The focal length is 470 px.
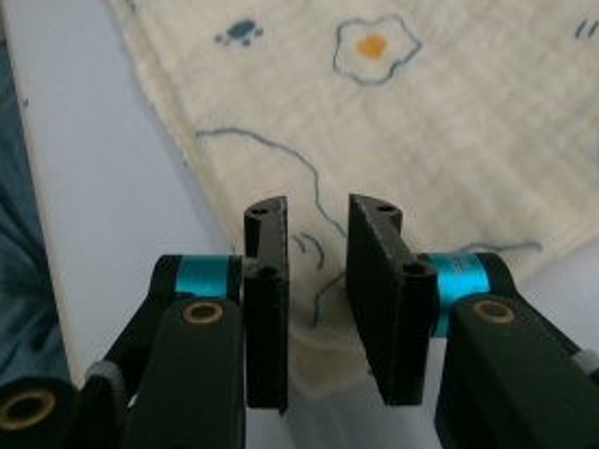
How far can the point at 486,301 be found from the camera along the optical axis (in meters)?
0.07

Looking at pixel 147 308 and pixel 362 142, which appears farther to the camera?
pixel 362 142

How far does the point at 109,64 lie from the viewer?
0.582 ft

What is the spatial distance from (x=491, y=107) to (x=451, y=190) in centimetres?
2.8

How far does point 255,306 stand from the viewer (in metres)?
0.07

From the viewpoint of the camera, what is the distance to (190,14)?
180 millimetres

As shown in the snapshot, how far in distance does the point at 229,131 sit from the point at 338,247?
5.4 centimetres

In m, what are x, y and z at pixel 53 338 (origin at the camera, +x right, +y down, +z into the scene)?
(-0.127, 0.059, 0.235)

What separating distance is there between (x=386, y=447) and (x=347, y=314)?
28mm

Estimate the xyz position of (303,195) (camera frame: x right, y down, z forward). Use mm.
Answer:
(1, -8, 129)

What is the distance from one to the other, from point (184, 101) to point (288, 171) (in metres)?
0.05

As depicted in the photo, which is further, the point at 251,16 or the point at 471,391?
the point at 251,16

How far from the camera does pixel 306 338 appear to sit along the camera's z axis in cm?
10.3

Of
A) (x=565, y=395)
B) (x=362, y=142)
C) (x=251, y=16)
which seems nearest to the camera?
(x=565, y=395)

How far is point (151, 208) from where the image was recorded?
0.454ft

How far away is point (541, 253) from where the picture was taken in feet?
0.36

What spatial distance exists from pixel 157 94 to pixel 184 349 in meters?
0.12

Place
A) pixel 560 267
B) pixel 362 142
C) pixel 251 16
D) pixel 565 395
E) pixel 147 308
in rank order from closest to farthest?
pixel 565 395, pixel 147 308, pixel 560 267, pixel 362 142, pixel 251 16

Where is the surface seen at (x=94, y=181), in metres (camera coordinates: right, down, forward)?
(-0.066, -0.014, 0.149)

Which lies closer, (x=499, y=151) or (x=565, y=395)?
(x=565, y=395)

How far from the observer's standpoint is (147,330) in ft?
0.24

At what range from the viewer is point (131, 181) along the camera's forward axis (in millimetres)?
145

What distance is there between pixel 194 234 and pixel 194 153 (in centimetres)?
2.9
